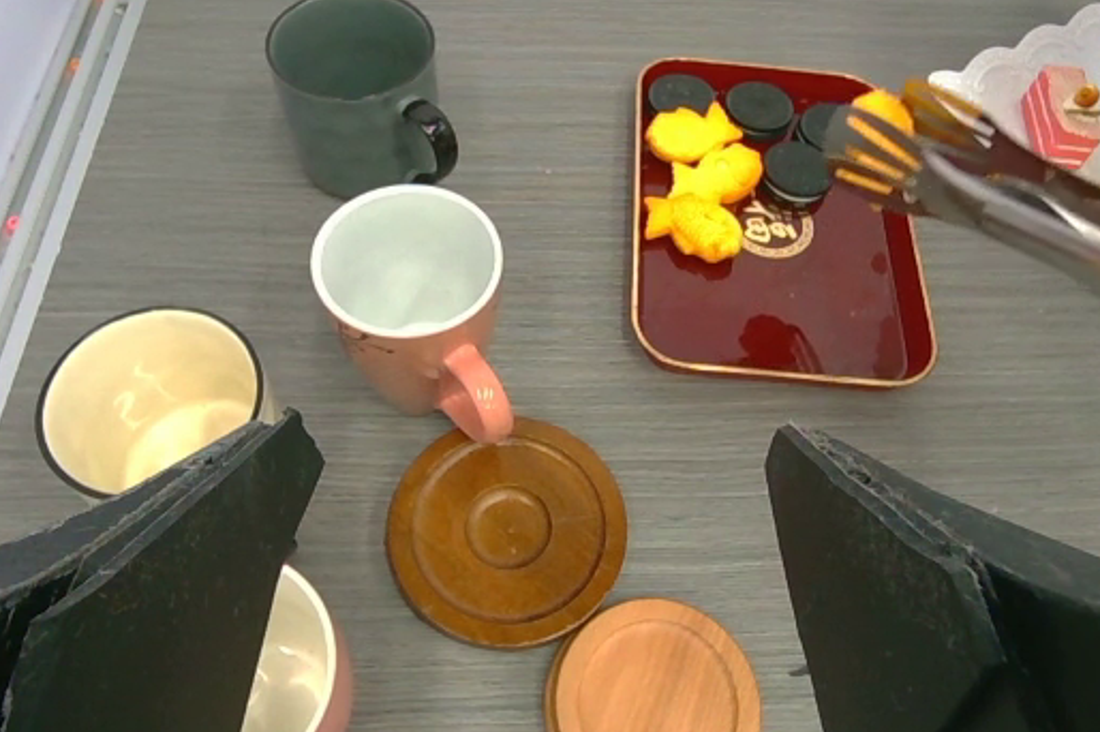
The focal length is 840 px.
quick check: the green mug at column 352, row 52 or the pink mug at column 409, row 253 closer to cam?
pink mug

Verify: width of the pink mug at column 409, row 253 > 10 centimetres? True or false?
False

Determine the length of the pink mug at column 409, row 253. Use cm. Just the number.
10.9

Depth-wise, the cream mug at column 153, row 384 or the dark red tray: which comes first?
cream mug

